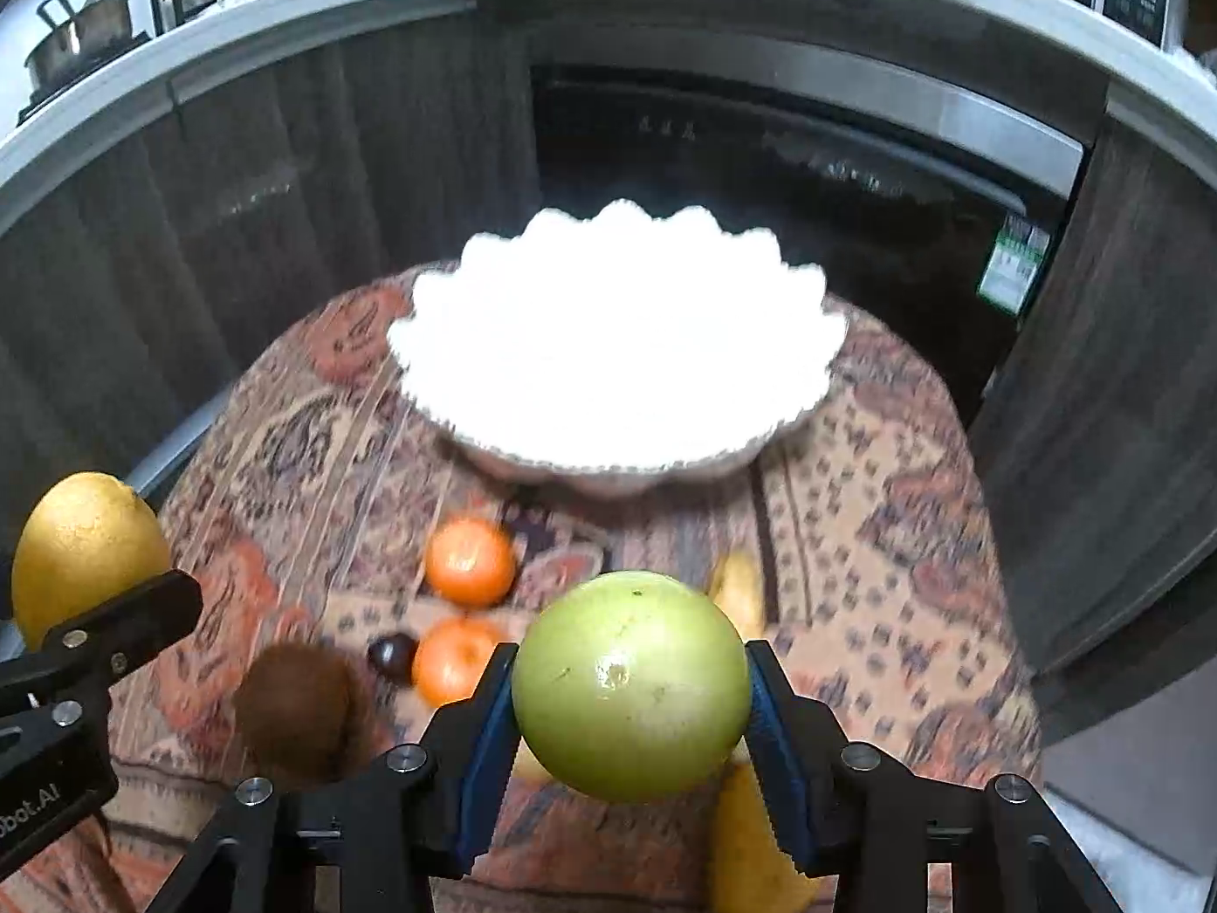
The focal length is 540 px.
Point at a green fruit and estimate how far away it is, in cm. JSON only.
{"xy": [630, 677], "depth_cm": 8.7}
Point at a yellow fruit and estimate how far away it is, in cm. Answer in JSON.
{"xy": [756, 887], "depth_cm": 16.2}
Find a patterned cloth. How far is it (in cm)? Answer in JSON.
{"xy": [310, 500], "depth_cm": 30.6}
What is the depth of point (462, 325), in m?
0.356
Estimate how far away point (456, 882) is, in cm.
18.3
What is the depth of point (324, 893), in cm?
17.1
